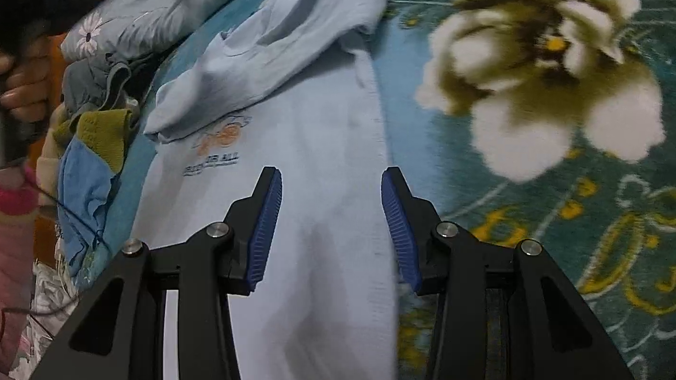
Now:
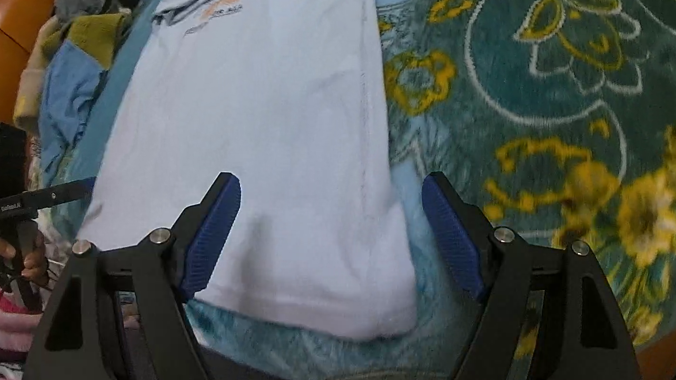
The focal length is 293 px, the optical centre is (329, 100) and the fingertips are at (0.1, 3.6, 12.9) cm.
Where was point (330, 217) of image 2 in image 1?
out of view
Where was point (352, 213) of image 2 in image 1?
out of view
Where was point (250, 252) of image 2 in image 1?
out of view
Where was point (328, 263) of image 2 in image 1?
out of view
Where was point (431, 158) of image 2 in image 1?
out of view
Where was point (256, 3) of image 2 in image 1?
[254, 158]
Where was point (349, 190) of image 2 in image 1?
out of view
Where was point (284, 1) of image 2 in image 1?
[286, 168]
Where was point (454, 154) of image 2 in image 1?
out of view
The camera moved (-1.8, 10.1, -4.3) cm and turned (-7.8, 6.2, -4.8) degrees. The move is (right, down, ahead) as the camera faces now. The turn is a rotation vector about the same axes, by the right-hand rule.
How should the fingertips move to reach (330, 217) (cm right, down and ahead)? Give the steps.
Match in image 1: out of view, so can't triangulate
Estimated depth ≈ 12.3 cm
Right of the camera ≈ 0.0 cm
Down from the camera ≈ 5.2 cm
From the fingertips = (right, down, depth) - fingertips = (0.0, 5.2, 12.3) - (0.1, 3.6, 12.9) = (-0.1, 1.6, -0.6) cm
Between the fingers? maybe
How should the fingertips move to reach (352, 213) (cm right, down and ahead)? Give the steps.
Match in image 1: out of view, so can't triangulate
Estimated depth ≈ 12.0 cm
Right of the camera ≈ 1.0 cm
Down from the camera ≈ 4.9 cm
From the fingertips = (right, down, depth) - fingertips = (1.0, 4.9, 12.0) - (0.1, 3.6, 12.9) = (0.9, 1.3, -0.9) cm
Between the fingers? yes
